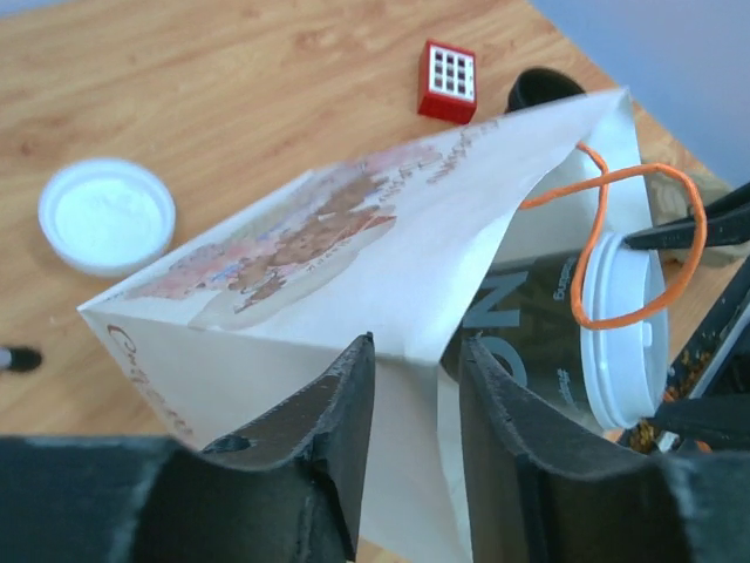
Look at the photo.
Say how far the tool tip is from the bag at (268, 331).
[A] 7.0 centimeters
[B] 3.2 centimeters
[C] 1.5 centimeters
A
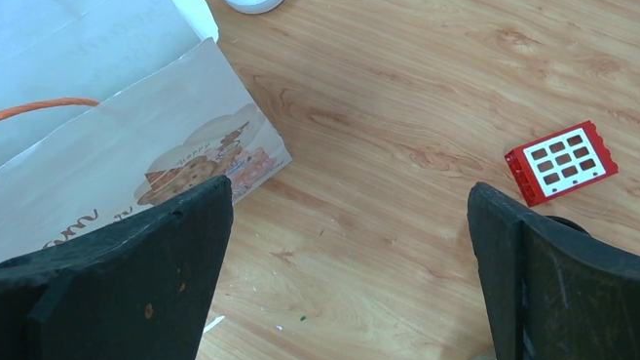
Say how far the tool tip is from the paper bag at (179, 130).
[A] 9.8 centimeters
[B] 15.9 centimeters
B
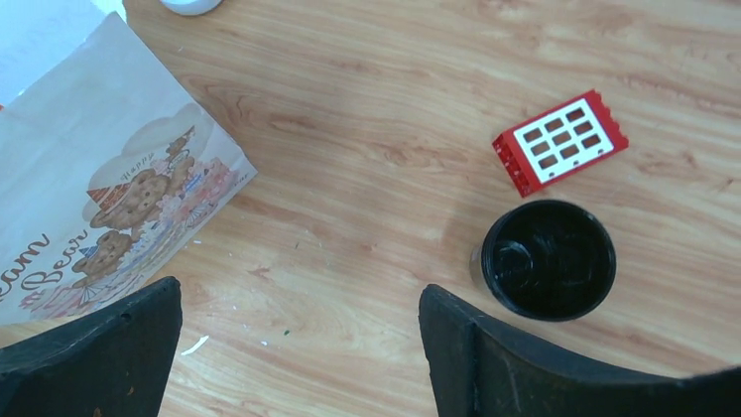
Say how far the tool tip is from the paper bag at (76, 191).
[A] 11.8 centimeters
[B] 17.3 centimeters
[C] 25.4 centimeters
B
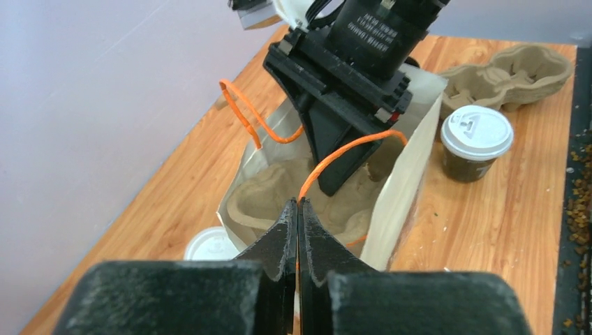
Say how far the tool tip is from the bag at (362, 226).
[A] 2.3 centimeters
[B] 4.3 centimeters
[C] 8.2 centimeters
C
